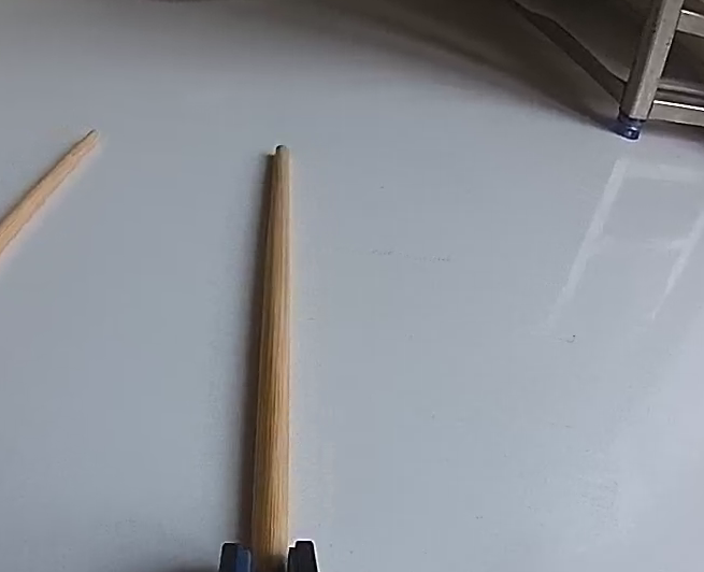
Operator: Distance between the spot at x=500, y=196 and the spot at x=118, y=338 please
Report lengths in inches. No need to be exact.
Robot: Approximately 5 in.
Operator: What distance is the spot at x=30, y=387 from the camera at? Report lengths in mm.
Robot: About 146 mm from the camera.
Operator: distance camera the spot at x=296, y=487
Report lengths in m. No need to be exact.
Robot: Roughly 0.14 m from the viewpoint.
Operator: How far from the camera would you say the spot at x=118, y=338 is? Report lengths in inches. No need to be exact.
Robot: It's 6 in away.
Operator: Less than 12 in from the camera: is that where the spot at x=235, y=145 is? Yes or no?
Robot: Yes.
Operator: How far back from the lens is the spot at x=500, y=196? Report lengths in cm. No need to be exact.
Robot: Estimated at 22 cm.
